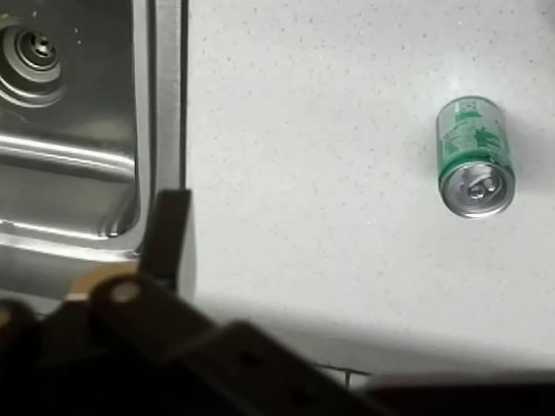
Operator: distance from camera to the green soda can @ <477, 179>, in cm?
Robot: ~55.9 centimetres
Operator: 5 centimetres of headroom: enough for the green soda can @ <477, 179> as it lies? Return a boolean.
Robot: false
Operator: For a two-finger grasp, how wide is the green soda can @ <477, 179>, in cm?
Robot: ~5.2 centimetres
